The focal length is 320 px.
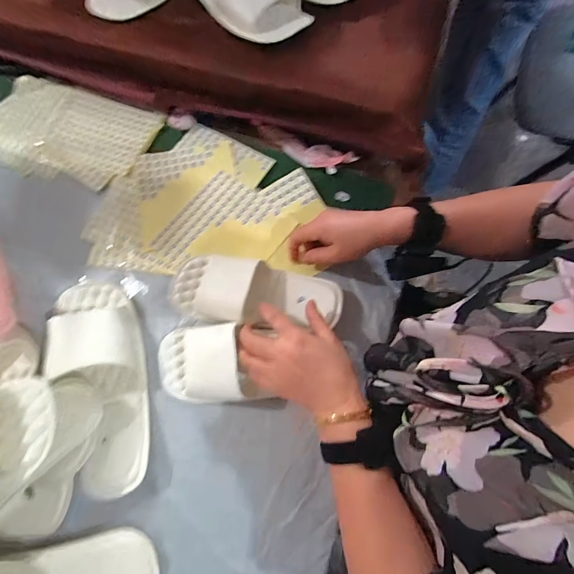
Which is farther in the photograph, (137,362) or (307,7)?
(307,7)

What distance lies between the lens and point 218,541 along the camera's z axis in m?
0.363

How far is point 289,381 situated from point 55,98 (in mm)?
617

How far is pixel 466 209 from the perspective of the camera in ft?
1.343

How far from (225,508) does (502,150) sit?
57.51 inches

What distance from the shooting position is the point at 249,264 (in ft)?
1.470

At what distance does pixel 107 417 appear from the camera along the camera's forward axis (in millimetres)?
379

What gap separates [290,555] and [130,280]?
403mm

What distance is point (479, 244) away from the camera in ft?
1.400

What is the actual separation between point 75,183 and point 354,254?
44.8 cm

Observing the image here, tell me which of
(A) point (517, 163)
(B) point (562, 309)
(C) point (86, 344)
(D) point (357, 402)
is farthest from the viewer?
(A) point (517, 163)

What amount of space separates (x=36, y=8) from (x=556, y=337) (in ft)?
2.534

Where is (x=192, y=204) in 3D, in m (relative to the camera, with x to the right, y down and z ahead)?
(-0.147, -0.126, 0.491)

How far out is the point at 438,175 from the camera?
42.66 inches

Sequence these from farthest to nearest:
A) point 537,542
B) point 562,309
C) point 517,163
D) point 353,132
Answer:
point 517,163 → point 353,132 → point 562,309 → point 537,542

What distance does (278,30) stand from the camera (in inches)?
18.31

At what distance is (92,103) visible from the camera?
0.546 m

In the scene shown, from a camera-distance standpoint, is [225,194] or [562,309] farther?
[225,194]

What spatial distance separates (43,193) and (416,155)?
22.30 inches

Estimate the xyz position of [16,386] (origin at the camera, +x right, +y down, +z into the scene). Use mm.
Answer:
(-301, 111, 334)

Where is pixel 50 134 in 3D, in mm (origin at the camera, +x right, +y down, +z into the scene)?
(-401, -257, 522)

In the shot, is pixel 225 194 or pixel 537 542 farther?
pixel 225 194

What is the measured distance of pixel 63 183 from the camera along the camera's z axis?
19.63 inches
